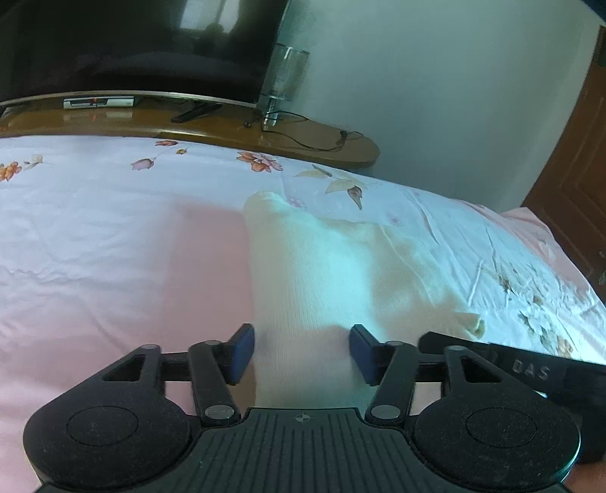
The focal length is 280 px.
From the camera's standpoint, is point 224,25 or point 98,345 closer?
point 98,345

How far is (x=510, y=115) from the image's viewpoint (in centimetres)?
106.8

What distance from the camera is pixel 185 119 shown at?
0.671 meters

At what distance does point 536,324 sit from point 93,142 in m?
0.752

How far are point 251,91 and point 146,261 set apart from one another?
717mm

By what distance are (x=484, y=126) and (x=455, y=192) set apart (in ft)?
1.358

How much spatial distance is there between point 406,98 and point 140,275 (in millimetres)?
1223

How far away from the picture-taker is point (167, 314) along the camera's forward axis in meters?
0.180

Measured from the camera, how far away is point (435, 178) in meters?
1.291

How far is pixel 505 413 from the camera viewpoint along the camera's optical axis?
0.164 feet

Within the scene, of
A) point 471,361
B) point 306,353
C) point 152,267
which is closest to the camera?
point 471,361

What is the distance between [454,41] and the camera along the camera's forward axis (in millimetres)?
821

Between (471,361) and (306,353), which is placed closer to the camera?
(471,361)

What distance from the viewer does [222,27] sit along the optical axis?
561 millimetres

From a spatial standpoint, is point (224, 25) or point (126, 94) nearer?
point (224, 25)

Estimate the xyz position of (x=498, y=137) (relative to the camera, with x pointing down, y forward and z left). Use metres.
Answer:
(-0.680, 1.154, -1.064)

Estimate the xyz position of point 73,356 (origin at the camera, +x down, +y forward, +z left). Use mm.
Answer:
(59, 126, 144)

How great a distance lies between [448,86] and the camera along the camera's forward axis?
3.192 ft

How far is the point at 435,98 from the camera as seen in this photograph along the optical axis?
1.013 m

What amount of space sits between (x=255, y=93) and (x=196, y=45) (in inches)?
9.54

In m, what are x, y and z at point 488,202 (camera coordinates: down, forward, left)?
(-0.366, 1.443, -1.138)

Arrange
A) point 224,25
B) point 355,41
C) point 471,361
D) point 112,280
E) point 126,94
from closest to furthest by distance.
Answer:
point 471,361 → point 112,280 → point 224,25 → point 126,94 → point 355,41

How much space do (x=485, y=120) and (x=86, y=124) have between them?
5.520ft
